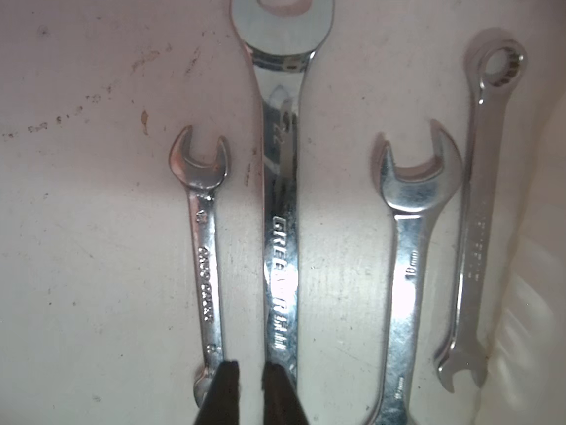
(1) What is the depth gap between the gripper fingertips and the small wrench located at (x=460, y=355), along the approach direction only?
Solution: 4.9cm
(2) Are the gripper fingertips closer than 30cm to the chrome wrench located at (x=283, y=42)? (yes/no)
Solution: Yes
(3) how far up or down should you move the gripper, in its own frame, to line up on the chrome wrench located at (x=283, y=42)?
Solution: Up by 7.9cm
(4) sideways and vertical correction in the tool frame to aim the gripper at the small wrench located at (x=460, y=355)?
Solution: Right by 10.4cm and down by 5.1cm
